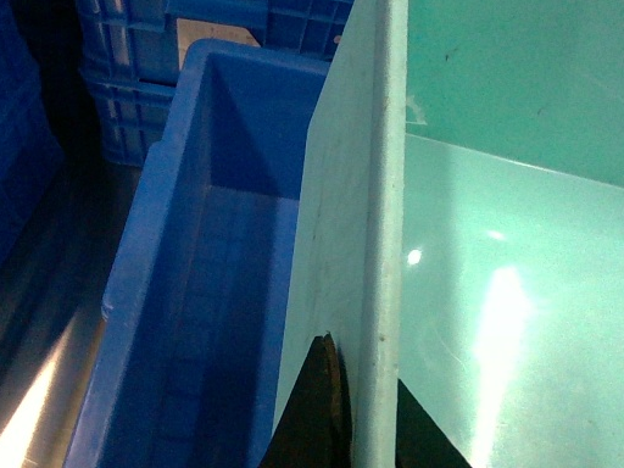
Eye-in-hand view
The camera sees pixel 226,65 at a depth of 43.3 centimetres.
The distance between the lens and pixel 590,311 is 20.5 centimetres.
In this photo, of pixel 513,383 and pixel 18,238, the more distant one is pixel 18,238.
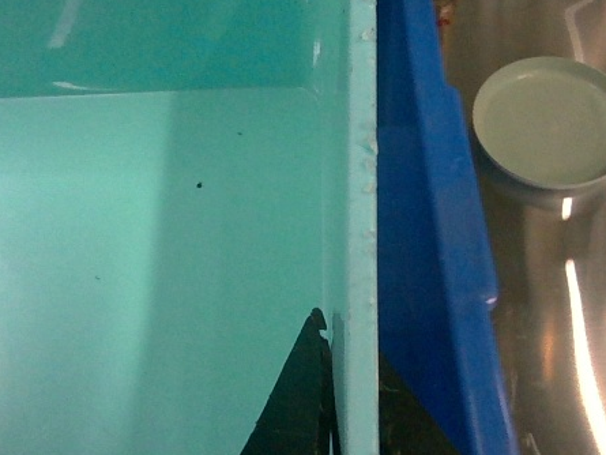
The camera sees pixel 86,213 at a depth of 17.4 centimetres.
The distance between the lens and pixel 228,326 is 16.6 centimetres.
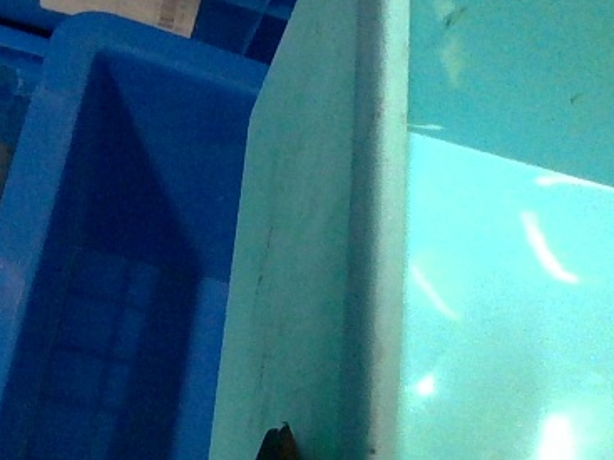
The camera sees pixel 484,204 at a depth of 20.1 centimetres.
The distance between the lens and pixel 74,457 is 35.8 centimetres.
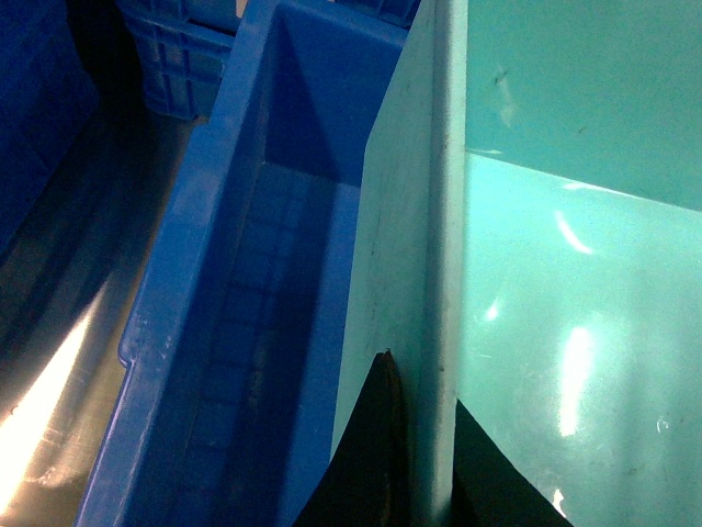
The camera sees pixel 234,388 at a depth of 35.1 centimetres.
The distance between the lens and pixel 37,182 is 53.5 centimetres.
